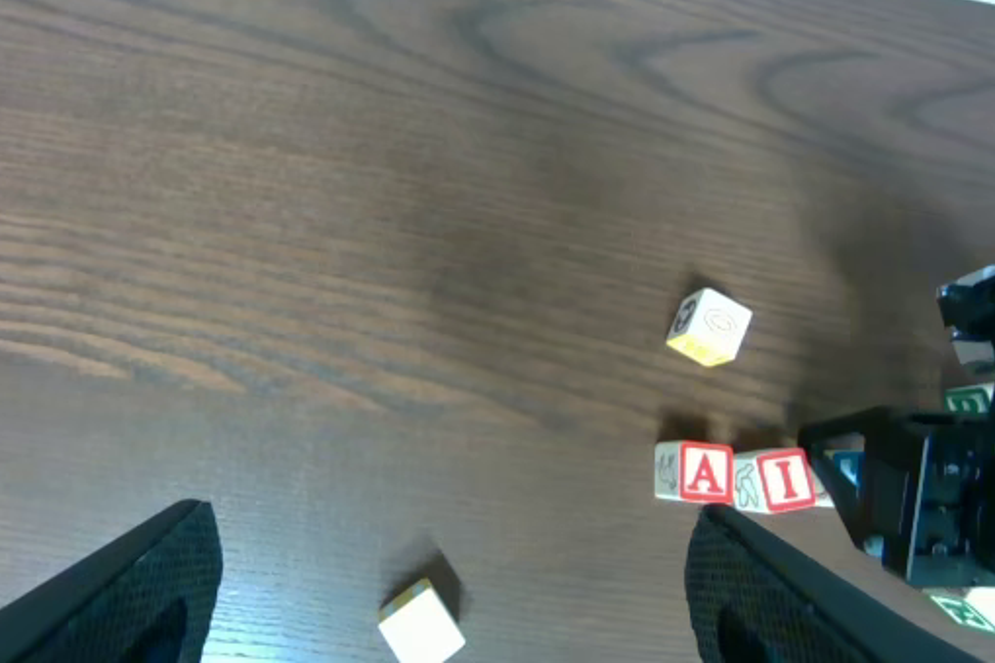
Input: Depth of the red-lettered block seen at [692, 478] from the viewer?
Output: Approximately 325 mm
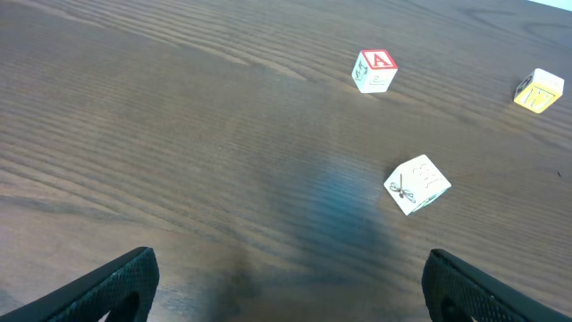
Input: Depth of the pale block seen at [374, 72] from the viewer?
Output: Approximately 276 mm
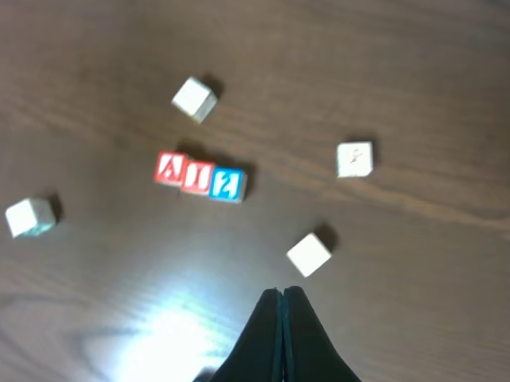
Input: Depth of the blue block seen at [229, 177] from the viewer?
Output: Approximately 350 mm
